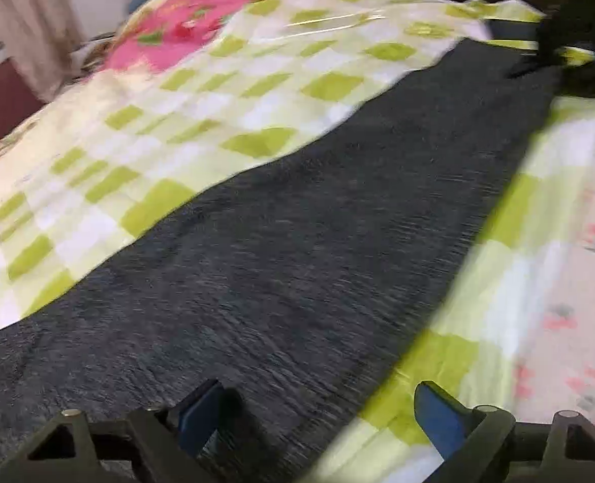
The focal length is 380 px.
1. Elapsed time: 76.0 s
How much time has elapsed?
76.0 s
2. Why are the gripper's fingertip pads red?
They aren't red; they're blue.
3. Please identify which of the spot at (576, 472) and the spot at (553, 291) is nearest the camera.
the spot at (576, 472)
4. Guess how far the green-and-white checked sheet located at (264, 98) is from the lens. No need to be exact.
approximately 403 mm
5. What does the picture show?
A long piece of dark grey fabric lies across a checked cloth, with gripper fingers at the bottom edge and another dark object touching the fabric's far end.
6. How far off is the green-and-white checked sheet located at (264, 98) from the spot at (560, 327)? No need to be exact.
approximately 373 mm
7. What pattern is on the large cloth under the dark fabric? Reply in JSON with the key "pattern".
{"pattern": "checked"}
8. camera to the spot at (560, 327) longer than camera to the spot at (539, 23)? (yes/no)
no
